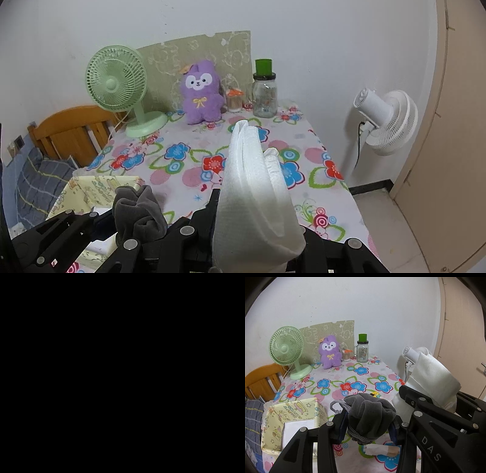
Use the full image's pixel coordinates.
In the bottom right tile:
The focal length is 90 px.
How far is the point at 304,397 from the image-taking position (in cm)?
34.1

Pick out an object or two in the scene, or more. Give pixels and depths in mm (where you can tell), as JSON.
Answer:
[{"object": "green desk fan", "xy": [286, 347]}, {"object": "bunched grey fleece pouch", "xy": [369, 415], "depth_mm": 77}, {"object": "wooden chair", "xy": [260, 380]}, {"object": "small swab holder", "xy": [346, 354], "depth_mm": 593}, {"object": "green-lidded jar", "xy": [363, 349], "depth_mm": 556}, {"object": "yellow printed fabric box", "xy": [294, 409], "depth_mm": 206}]

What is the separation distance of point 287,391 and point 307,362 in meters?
0.302

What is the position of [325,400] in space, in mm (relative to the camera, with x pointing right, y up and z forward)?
(-164, -72, 339)

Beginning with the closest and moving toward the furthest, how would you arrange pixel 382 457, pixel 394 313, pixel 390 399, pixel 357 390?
pixel 382 457, pixel 390 399, pixel 357 390, pixel 394 313

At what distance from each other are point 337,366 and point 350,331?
0.904 ft

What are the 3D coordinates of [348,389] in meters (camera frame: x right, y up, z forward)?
(-0.077, -0.032, 0.392)

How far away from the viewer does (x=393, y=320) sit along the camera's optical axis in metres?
0.621

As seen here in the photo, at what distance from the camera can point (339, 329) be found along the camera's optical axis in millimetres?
547

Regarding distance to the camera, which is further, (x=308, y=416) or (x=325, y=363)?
(x=325, y=363)

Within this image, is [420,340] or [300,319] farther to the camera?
[420,340]

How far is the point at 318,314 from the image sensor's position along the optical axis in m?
0.428

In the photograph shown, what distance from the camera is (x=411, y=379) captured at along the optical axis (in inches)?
4.41

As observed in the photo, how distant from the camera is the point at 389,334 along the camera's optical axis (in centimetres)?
69.1

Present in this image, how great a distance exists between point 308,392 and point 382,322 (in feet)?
2.270

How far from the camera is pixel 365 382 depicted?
0.438 meters

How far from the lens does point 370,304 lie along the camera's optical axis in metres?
0.496

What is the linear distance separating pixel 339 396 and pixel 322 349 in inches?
13.70
